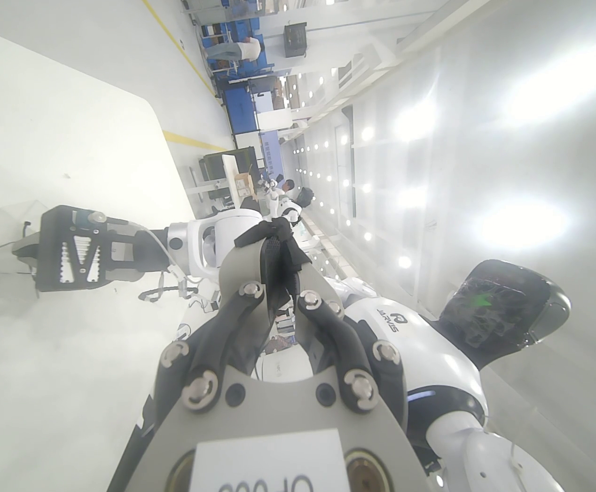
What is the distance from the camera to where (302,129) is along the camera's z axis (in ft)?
21.073

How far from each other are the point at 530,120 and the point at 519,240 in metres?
1.708

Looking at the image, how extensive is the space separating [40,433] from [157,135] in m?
0.717

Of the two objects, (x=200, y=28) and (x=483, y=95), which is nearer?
(x=483, y=95)

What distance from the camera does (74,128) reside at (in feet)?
1.147

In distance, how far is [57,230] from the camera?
0.495 feet

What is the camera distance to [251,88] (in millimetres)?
5181

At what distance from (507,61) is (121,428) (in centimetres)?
534.0

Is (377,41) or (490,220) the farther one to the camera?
(377,41)

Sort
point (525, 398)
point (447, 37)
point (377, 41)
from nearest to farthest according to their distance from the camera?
point (525, 398) < point (447, 37) < point (377, 41)

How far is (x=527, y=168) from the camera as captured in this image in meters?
3.246

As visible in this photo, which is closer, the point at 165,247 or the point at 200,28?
the point at 165,247

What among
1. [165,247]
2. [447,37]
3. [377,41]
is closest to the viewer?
[165,247]

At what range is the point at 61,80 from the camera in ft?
1.114

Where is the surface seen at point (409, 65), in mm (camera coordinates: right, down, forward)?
(2275, -3714, 4464)

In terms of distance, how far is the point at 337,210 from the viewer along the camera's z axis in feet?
23.156

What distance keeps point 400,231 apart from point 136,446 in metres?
5.601

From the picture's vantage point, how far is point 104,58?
140.0 centimetres

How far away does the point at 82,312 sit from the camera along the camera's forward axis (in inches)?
11.95

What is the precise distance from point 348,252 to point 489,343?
6367mm

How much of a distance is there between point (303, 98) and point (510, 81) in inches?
177.80

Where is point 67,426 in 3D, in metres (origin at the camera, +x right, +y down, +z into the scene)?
(-0.301, 0.236, 0.255)

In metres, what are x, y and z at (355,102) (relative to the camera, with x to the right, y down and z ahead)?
(1.554, -3.942, 5.876)
